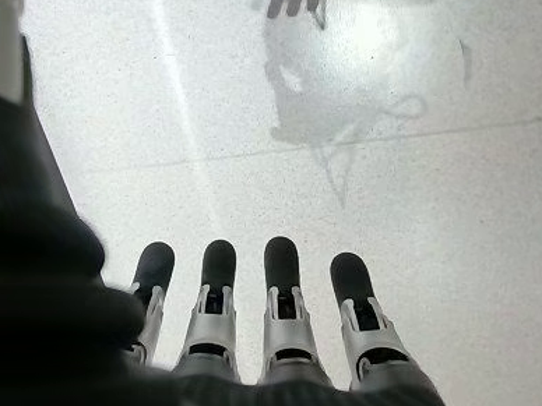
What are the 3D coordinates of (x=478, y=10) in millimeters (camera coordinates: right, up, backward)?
(243, 230, -536)

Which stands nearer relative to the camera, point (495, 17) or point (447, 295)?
point (495, 17)

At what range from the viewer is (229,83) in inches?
23.31

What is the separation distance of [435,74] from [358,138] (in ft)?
0.403

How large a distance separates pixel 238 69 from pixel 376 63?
179mm

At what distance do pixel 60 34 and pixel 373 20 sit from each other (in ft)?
1.359

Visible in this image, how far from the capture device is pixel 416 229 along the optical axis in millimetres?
684

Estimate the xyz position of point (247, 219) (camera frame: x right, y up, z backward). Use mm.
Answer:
(-37, -25, -693)

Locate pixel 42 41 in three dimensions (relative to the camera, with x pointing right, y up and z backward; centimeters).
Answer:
(-31.6, 22.5, -57.8)

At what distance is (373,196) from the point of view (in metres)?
0.662

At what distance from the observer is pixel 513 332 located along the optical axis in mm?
759

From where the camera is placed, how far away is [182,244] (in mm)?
719

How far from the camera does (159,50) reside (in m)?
0.576

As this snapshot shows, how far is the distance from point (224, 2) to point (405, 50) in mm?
237

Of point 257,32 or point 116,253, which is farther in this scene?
point 116,253

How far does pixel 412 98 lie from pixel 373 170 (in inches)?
4.42

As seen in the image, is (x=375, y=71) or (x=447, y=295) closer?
(x=375, y=71)

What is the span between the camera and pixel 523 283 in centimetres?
71.7

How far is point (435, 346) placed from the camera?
0.783 meters

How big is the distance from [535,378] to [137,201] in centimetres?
70.4

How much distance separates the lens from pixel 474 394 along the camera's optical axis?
2.699 feet
